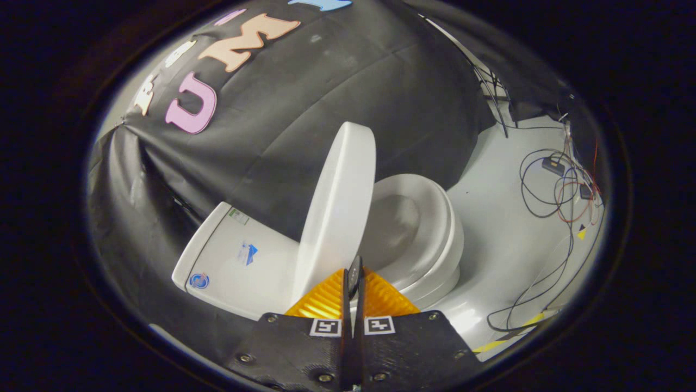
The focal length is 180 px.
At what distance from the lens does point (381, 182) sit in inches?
17.05

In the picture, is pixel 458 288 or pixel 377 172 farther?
pixel 377 172

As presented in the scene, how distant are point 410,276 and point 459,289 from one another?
33.8 centimetres

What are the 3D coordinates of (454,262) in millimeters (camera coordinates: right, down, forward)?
(185, 123, 270)

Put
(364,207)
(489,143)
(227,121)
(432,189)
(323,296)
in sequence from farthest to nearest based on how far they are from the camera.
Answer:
(489,143) > (227,121) > (432,189) > (364,207) > (323,296)

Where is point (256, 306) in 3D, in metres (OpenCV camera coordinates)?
(-0.231, 0.283, 0.311)

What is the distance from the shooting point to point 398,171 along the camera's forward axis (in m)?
0.707

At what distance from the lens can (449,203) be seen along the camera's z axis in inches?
11.10

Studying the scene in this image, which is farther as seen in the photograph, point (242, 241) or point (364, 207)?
point (242, 241)

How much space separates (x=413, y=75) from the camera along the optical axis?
455 mm

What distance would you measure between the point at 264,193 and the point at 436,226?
2.389ft

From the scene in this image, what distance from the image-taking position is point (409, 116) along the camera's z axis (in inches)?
22.14

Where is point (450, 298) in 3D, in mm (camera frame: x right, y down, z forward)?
(304, 339, 418)

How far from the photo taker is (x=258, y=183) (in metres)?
0.710

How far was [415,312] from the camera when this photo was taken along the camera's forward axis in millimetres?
76

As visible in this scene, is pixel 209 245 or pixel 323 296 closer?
pixel 323 296

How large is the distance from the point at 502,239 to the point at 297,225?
2.970ft

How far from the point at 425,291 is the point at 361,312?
25.7 cm

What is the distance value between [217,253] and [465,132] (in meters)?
1.021

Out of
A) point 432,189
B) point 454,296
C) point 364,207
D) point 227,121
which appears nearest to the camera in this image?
point 364,207

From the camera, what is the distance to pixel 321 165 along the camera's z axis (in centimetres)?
69.2

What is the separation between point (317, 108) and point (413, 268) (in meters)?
0.618

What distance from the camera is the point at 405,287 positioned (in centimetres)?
25.2
